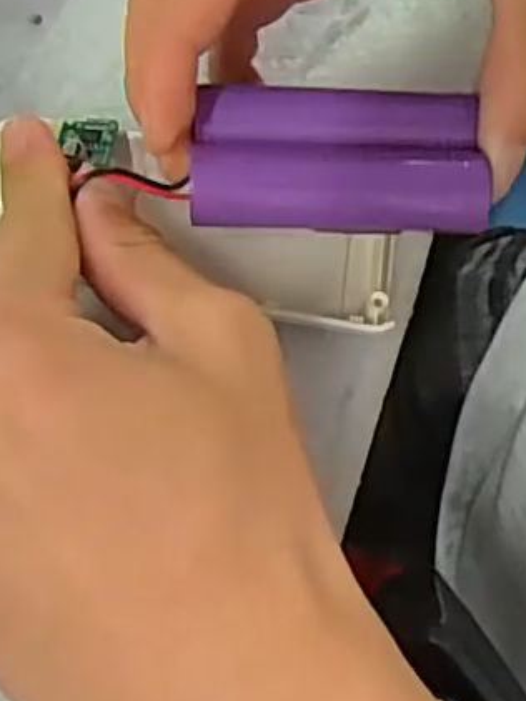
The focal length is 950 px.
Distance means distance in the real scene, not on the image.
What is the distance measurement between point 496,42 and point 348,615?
0.390 ft

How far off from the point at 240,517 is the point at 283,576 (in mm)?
13

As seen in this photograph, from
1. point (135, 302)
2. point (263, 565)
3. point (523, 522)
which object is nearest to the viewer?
point (263, 565)

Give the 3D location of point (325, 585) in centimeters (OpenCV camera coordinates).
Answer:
(1.1, 4.0, 17.0)

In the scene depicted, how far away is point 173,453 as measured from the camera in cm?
16.1

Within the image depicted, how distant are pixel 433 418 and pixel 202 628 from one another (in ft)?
0.889

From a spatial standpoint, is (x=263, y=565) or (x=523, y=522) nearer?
(x=263, y=565)

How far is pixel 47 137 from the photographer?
0.690ft

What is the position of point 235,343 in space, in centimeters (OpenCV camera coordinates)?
(-0.5, -0.2, 17.7)

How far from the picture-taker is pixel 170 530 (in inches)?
6.29

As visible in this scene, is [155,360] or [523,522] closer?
[155,360]

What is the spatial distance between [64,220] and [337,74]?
0.108m

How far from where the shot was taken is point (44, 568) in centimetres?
15.9

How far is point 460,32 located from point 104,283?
14.2 centimetres

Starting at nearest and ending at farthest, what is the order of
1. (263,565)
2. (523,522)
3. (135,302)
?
(263,565), (135,302), (523,522)

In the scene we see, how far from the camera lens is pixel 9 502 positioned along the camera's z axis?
6.18 inches

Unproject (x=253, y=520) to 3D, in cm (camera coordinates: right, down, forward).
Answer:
(-0.1, 2.8, 16.6)

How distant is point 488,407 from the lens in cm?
41.7

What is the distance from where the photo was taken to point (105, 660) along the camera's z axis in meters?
0.164

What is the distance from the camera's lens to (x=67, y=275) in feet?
0.595

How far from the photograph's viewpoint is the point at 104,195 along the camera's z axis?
20.3 centimetres

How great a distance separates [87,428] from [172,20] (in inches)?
3.20
